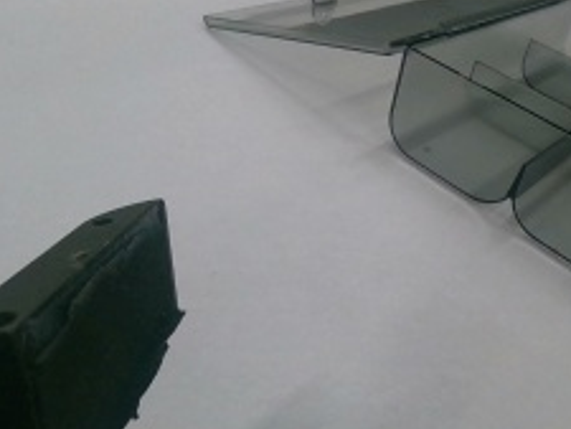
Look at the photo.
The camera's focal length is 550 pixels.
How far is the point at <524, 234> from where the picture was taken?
197 millimeters
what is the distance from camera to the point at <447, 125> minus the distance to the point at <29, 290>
134 millimeters
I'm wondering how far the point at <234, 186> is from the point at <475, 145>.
90 millimeters
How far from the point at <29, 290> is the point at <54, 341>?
8 millimeters
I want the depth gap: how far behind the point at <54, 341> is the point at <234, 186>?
134 millimeters
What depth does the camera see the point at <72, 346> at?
69 millimeters
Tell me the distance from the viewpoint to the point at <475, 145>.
198 millimeters
